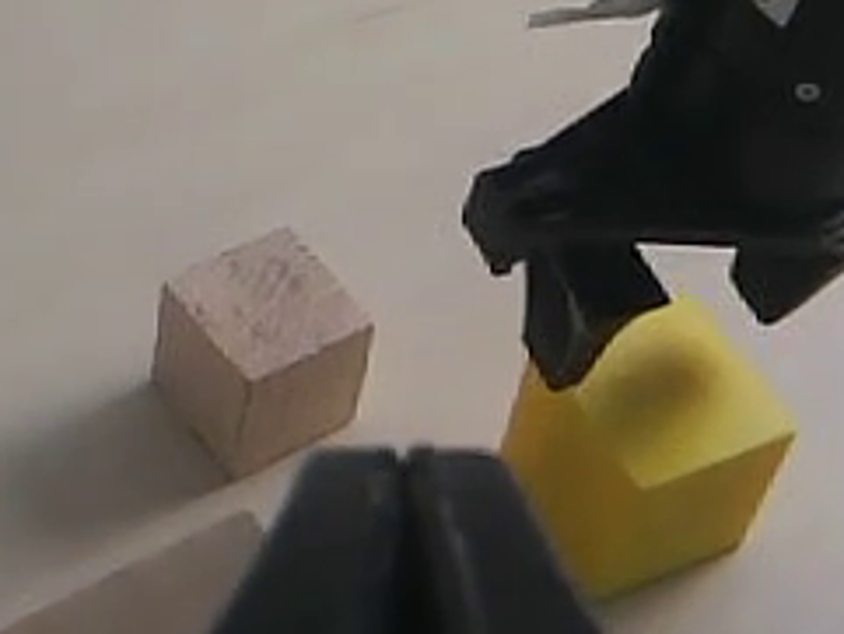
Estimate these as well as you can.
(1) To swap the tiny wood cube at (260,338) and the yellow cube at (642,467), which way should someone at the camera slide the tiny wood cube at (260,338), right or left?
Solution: Right
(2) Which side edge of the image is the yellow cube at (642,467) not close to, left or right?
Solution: Left
